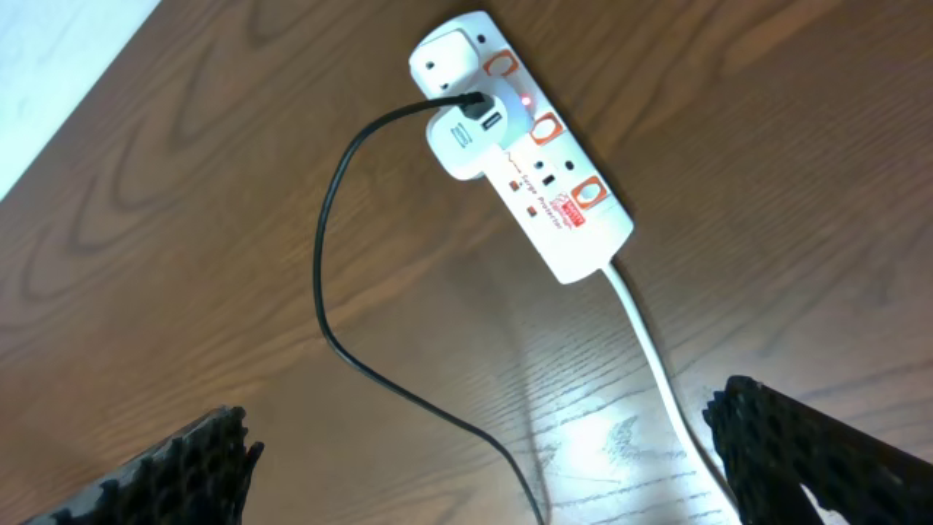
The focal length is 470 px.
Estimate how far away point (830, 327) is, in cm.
31.8
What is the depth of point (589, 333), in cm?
36.8
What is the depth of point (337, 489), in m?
0.47
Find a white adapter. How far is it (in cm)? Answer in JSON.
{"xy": [503, 139], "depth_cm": 30.6}
